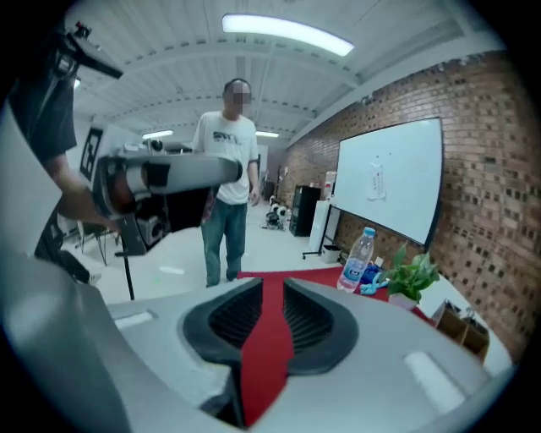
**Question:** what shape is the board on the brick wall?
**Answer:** rectangular

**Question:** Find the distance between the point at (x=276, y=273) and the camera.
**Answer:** Approximately 1.5 feet.

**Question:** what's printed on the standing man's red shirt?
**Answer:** his shirt is actually white, with dark lettering

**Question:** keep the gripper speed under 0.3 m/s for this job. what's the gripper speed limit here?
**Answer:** the gripper speed limit is 0.3 m/s.

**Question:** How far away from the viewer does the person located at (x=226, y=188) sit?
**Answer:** It's about 2.9 feet away.

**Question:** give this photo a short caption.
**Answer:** a gripper's view of a workshop with a man standing near a table by a brick wall.

